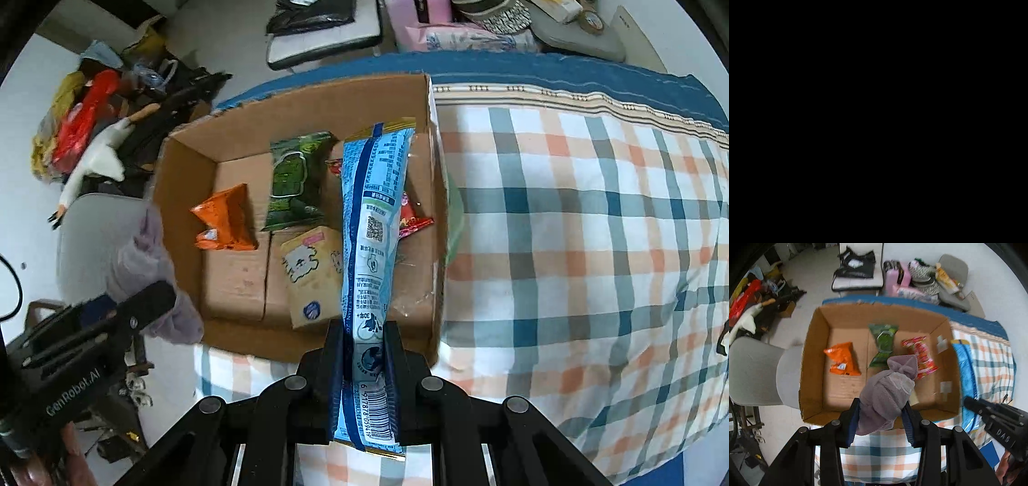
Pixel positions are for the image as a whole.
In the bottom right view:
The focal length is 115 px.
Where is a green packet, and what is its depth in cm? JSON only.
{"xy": [884, 342], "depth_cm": 26.9}
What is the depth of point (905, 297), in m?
0.86
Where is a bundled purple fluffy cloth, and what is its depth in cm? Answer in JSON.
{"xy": [888, 389], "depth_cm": 10.7}
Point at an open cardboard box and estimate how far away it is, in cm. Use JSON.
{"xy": [813, 355], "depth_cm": 22.5}
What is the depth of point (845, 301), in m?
0.33
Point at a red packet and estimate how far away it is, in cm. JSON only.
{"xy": [923, 357], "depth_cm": 29.0}
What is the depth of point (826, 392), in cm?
27.5
